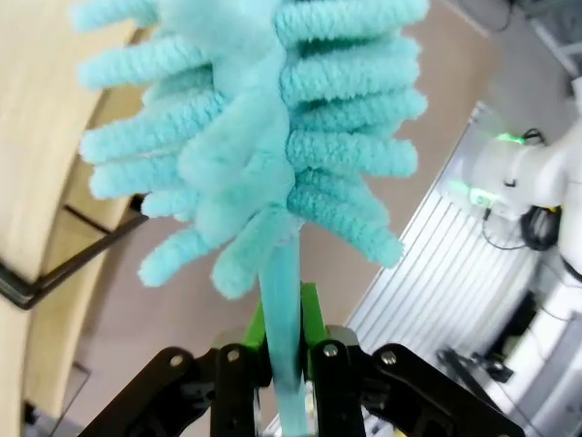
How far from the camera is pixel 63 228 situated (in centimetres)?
39.7

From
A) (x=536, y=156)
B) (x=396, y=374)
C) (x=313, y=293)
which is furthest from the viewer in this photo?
(x=536, y=156)

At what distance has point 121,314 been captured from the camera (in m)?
0.59

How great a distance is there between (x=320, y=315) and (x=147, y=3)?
0.374 ft

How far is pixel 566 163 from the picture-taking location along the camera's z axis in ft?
1.43

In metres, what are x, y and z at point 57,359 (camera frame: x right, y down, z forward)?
(-0.367, 0.221, 0.434)

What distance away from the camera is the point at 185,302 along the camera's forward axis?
1.965 ft

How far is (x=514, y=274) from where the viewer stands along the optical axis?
0.80 m

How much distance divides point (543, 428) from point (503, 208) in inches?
29.61

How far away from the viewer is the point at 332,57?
0.267 feet

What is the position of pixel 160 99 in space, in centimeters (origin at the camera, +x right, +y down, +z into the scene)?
(-3.5, -3.2, 8.6)

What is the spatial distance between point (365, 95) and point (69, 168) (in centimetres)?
21.2

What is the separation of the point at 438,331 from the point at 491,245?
257 mm

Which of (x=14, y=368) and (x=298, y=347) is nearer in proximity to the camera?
(x=298, y=347)

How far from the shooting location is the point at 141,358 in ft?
2.02

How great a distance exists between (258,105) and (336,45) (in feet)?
0.09

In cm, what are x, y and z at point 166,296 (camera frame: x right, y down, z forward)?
(-22.4, 13.9, 59.4)

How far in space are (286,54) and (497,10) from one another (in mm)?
1886

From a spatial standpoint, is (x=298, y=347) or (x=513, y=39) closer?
(x=298, y=347)

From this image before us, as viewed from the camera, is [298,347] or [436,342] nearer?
[298,347]

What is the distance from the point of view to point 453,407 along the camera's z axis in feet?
0.26

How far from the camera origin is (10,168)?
203mm

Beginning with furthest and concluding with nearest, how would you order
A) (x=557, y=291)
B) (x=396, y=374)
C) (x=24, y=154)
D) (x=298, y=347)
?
1. (x=557, y=291)
2. (x=24, y=154)
3. (x=298, y=347)
4. (x=396, y=374)
